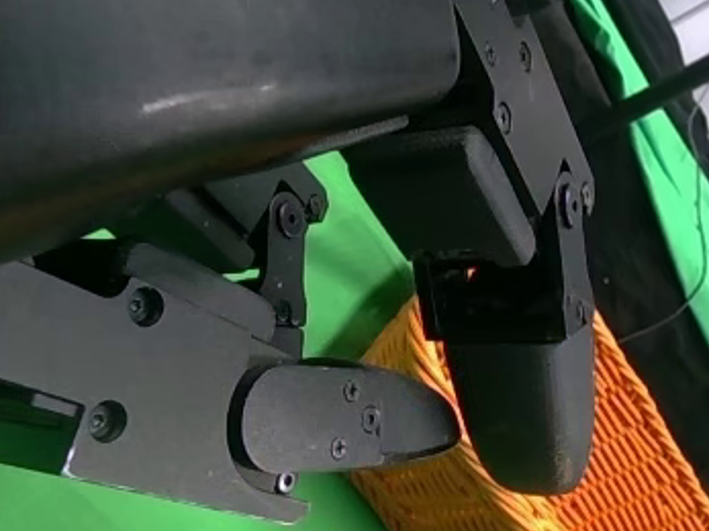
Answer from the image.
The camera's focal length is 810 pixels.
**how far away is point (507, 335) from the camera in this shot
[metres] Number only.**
0.146

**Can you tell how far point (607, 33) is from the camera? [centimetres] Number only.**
81.2

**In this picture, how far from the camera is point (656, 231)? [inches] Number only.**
32.5

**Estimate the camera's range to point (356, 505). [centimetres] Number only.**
34.5

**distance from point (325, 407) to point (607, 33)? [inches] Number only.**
30.6

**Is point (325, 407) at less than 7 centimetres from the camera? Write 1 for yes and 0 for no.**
0

